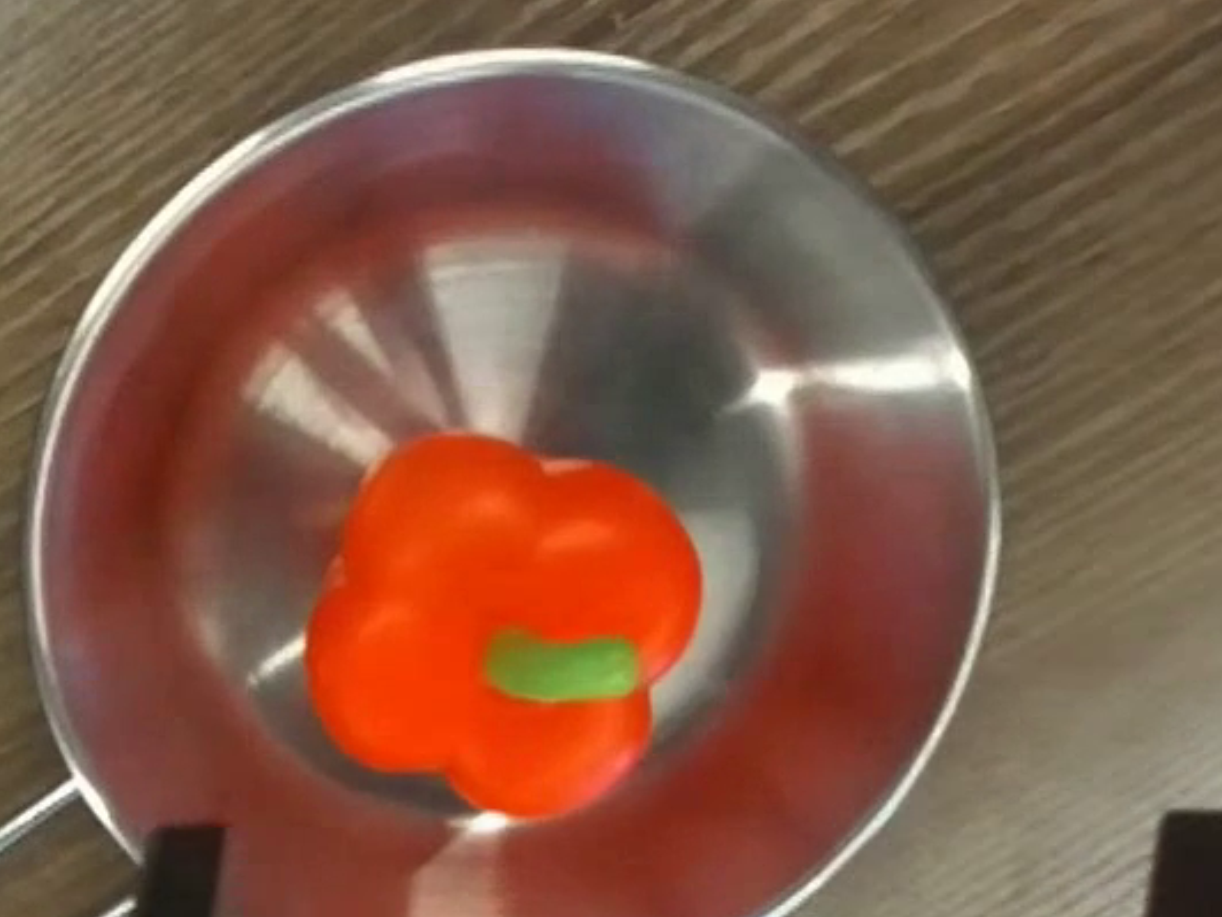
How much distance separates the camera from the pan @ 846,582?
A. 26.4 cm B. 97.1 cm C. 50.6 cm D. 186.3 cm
A

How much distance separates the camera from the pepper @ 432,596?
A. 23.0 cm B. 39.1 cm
A

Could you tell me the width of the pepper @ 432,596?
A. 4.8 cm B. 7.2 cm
A

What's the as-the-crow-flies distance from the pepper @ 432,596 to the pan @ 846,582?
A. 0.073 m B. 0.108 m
A

